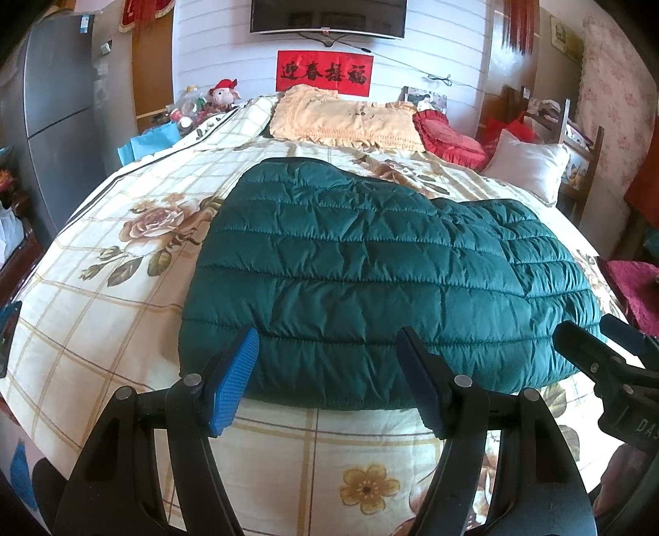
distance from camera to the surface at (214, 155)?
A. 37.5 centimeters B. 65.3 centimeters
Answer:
B.
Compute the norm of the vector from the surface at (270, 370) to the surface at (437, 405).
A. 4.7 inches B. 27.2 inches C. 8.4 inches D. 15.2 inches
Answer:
A.
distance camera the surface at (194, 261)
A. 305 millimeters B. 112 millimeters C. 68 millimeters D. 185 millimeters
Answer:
A.
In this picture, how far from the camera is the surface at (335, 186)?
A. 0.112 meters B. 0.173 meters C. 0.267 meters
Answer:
C.
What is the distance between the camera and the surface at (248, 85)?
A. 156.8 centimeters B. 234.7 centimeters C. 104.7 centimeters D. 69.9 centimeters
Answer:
C.
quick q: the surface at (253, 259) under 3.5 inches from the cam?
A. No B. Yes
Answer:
A.
